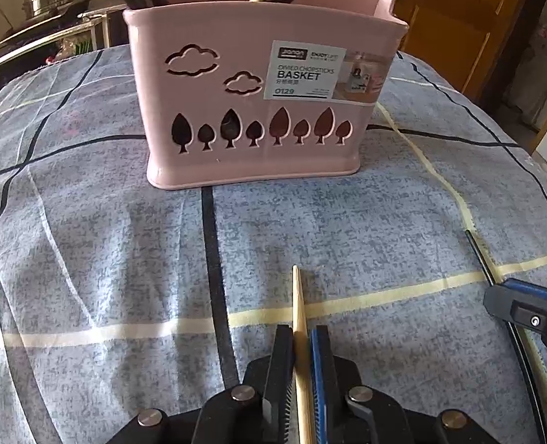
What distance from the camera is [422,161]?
22.3cm

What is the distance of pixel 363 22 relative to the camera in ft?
0.407

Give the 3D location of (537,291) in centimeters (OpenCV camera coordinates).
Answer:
(14.6, 3.4, 11.6)

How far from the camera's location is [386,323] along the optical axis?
0.131m

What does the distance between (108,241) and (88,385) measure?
0.077m

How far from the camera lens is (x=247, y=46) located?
12.8 centimetres

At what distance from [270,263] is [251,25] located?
11.7 centimetres

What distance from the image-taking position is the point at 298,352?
112 millimetres

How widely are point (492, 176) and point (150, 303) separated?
29.4cm

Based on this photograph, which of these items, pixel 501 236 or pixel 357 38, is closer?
pixel 357 38

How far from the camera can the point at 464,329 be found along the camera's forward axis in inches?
5.06

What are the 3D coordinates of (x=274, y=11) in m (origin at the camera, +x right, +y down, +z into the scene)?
(-0.002, -0.098, 0.115)

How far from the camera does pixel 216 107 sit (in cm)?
15.3

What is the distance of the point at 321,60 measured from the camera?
0.141 m

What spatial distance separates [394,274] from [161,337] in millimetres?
120

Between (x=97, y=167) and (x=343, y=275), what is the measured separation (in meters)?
0.178

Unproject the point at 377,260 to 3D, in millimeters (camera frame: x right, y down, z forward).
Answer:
(56, 20, 155)

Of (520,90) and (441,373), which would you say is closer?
(441,373)

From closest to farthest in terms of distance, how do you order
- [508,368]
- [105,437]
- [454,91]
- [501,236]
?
[105,437] < [508,368] < [501,236] < [454,91]

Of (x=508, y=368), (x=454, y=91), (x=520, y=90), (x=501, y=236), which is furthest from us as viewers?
(x=520, y=90)

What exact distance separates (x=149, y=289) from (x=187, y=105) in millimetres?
95

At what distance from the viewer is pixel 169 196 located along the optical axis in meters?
0.173

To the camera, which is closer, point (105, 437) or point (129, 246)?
point (105, 437)
